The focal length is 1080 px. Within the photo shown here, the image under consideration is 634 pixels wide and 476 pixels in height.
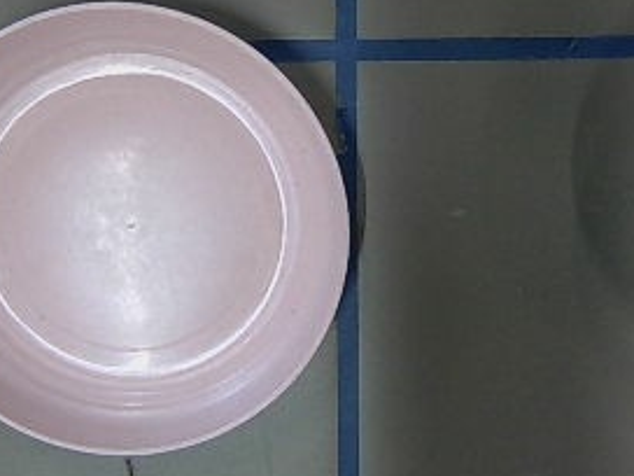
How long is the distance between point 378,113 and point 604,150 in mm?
105

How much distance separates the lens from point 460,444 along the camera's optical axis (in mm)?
520

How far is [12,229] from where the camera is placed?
1.653 ft

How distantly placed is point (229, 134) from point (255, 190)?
28mm

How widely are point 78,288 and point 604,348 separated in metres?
0.25

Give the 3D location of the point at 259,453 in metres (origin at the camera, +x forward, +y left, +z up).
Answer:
(0.525, 0.027, -0.102)

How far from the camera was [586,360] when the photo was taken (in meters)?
0.51

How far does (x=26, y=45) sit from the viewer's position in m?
0.47

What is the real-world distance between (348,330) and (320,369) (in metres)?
0.02

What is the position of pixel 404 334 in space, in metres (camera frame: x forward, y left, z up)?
(0.510, -0.041, -0.045)

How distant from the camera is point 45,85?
487 millimetres

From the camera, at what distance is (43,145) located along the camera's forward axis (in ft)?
1.63

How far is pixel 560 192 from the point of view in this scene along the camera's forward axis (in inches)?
19.44

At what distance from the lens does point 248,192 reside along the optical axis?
497mm

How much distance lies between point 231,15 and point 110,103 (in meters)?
0.07

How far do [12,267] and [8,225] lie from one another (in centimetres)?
2.0

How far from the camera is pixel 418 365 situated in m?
0.51

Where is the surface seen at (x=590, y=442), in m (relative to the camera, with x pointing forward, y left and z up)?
(0.518, -0.130, -0.097)

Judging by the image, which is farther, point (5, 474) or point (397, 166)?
point (5, 474)

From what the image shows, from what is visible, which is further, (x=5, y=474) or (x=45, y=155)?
(x=5, y=474)
